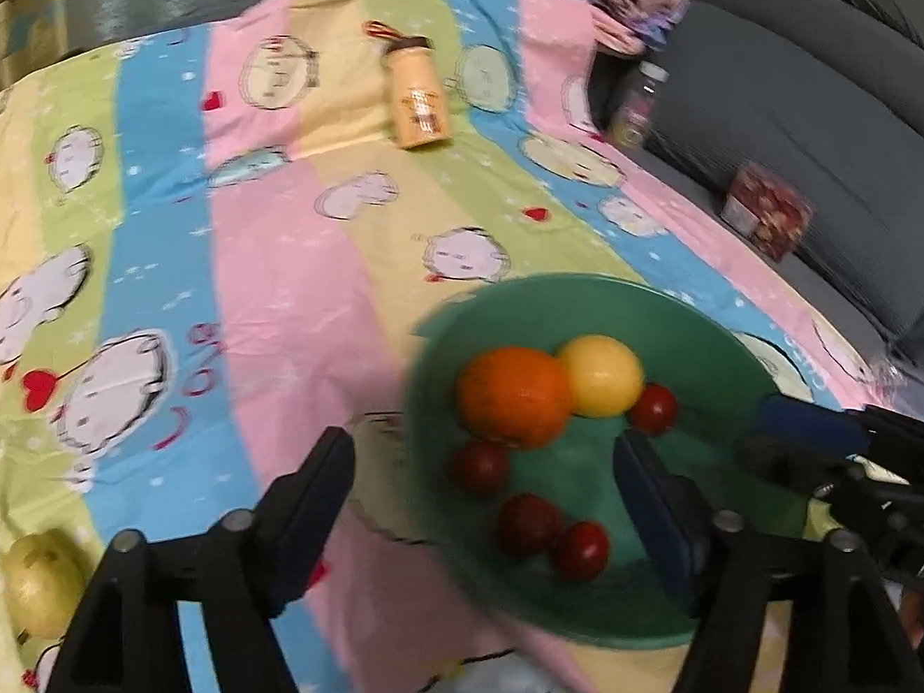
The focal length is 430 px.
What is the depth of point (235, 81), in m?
0.372
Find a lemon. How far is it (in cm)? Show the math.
Pixel: (605, 372)
Opposite edges: (591, 335), (616, 415)
Span in pixels = sqrt((616 - 591)^2 + (415 - 335)^2) = 84 px
Actual span: about 5.2 cm
Depth = focal length * actual span / span in pixels = 430 * 5.2 / 84 = 26.6 cm
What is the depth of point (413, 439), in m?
0.162
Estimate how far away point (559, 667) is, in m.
0.154
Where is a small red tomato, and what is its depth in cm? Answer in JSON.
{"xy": [582, 549], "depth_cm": 17.6}
